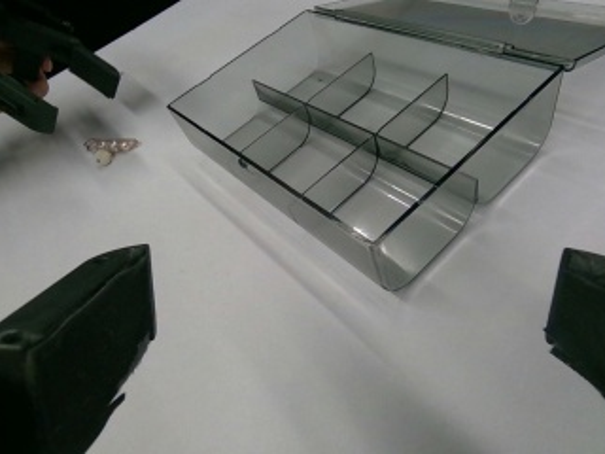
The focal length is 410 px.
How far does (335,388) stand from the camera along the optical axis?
166 millimetres

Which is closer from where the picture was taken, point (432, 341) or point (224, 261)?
point (432, 341)

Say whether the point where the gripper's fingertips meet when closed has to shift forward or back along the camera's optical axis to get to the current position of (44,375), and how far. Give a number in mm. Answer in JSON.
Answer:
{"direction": "back", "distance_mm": 56}

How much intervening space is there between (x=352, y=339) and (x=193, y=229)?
12.3 centimetres

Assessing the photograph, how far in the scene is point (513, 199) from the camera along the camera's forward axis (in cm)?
19.5

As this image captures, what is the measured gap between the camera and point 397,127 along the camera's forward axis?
0.228 meters

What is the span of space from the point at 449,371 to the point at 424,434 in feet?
0.081

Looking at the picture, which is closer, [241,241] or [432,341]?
[432,341]

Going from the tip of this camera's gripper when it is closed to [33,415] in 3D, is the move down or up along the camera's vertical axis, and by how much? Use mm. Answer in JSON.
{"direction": "down", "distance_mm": 19}

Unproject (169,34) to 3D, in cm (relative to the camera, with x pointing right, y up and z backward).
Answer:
(-15.2, 21.9, -46.8)

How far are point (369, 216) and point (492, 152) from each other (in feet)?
0.219

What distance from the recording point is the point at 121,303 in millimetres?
74

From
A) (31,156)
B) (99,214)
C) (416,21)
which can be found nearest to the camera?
(99,214)

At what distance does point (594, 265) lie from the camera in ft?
0.246

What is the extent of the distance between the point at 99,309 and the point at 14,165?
1.287 ft

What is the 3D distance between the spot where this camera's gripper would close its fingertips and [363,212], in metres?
0.107

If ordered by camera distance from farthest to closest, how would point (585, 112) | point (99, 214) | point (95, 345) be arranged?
point (99, 214) > point (585, 112) > point (95, 345)

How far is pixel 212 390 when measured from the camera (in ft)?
0.596

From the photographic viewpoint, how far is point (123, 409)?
0.621 ft

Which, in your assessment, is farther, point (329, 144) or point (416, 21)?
point (416, 21)

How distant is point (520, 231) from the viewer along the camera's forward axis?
0.184m

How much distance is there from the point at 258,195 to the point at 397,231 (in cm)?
12.0

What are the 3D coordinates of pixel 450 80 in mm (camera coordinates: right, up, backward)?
(83, 82, -229)

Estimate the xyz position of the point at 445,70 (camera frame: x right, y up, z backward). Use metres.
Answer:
(0.080, 0.087, -0.228)

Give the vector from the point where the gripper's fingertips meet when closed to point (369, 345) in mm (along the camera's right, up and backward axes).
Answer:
(18, -43, -60)

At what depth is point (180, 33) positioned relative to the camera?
0.460m

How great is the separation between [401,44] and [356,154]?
7.1cm
